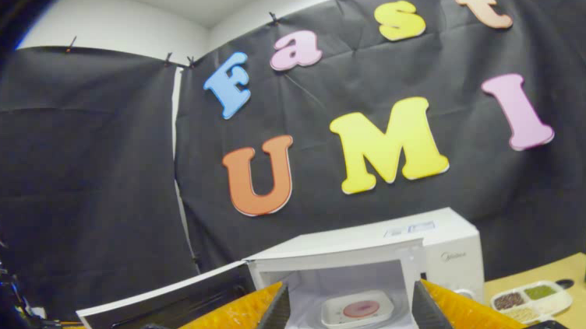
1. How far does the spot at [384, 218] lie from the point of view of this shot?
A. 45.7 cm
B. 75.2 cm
B
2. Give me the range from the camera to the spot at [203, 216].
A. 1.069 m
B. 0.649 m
A
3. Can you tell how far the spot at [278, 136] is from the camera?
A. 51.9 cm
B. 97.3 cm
B
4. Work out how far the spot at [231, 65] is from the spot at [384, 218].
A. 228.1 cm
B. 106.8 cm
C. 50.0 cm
B
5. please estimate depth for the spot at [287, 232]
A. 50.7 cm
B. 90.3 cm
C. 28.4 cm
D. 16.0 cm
B
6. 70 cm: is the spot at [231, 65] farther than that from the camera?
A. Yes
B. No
A
